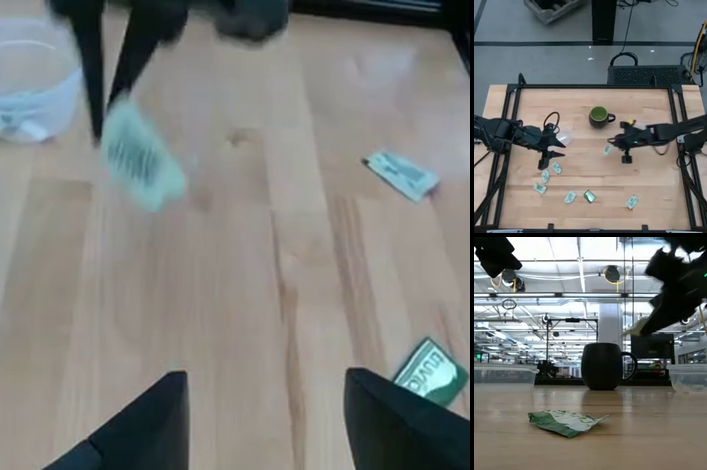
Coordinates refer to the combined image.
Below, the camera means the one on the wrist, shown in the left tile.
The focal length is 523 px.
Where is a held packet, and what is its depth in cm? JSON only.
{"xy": [139, 153], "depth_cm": 28.4}
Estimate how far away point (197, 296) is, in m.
0.360
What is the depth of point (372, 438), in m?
0.090
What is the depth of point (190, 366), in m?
0.331
